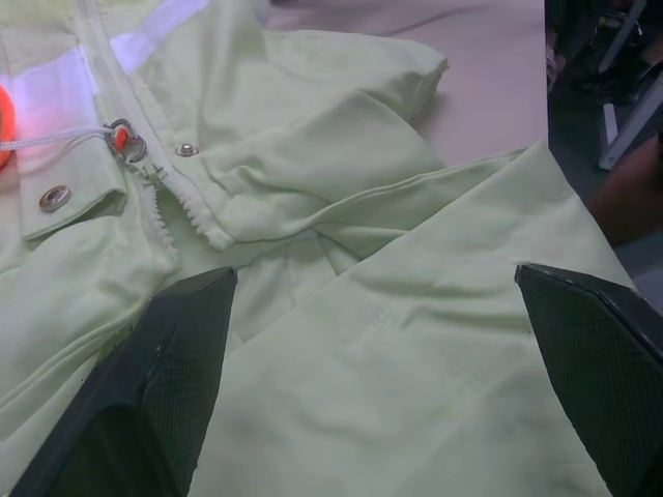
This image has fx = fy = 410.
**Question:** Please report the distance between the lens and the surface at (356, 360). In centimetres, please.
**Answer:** 12.4

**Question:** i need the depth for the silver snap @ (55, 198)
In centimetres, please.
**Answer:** 16.2

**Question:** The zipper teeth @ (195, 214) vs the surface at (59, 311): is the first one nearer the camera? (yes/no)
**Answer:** no

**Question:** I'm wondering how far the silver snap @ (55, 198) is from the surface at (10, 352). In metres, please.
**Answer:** 0.074

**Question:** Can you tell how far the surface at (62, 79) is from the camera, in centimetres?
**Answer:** 22.5

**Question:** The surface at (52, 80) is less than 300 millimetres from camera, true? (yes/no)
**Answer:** yes

